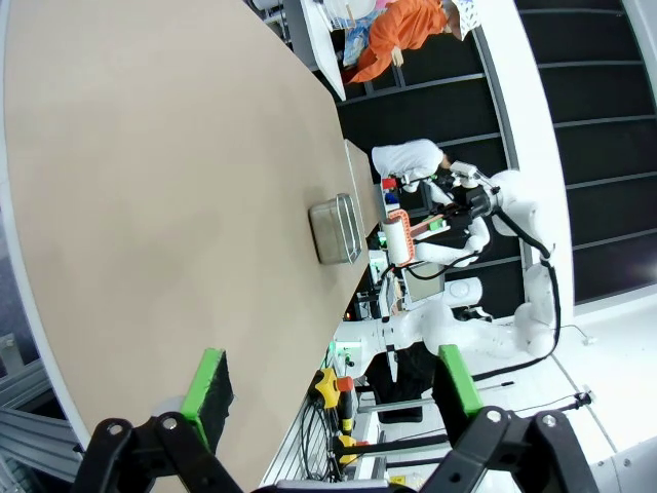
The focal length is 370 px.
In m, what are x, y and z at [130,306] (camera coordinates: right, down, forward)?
(-0.126, 0.035, 0.215)

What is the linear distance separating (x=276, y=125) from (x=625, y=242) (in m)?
5.017

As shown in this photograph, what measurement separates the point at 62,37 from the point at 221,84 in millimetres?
241

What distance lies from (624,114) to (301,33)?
15.037 ft

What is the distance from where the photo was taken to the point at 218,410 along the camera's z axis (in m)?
0.124

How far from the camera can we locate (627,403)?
7.853 ft

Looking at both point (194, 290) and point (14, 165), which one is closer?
point (14, 165)

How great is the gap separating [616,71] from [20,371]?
5866mm

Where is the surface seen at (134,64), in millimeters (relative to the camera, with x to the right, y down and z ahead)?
(-156, -151, 246)

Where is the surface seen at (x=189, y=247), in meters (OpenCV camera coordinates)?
(-0.115, -0.004, 0.294)

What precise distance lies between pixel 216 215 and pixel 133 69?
156mm

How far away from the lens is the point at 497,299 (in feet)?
15.940

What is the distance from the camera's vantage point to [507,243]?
467.9cm

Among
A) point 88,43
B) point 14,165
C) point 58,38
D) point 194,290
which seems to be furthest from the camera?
point 194,290

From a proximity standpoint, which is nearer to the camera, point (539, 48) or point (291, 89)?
point (291, 89)

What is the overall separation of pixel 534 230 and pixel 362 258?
20.40 inches

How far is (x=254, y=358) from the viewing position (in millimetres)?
362

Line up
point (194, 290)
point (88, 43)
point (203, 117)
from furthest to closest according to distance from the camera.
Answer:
point (203, 117), point (194, 290), point (88, 43)

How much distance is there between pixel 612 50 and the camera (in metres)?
3.343

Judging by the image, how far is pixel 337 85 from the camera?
1.557 m

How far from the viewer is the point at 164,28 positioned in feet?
0.947

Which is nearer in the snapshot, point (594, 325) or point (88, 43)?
point (88, 43)

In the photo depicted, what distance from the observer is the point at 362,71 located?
1.991m
